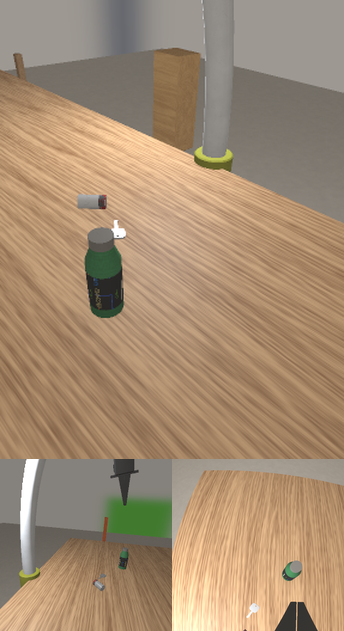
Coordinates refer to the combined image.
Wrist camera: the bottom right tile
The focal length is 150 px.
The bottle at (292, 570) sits 35 centimeters from the camera.
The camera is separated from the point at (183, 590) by 45 centimeters.
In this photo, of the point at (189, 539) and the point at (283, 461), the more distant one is the point at (283, 461).
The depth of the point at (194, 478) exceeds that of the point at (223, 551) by 127 centimeters.
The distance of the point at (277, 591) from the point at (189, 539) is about 37 centimeters.
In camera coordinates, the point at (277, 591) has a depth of 44 centimeters.
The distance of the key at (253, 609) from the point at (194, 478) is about 195 centimeters.
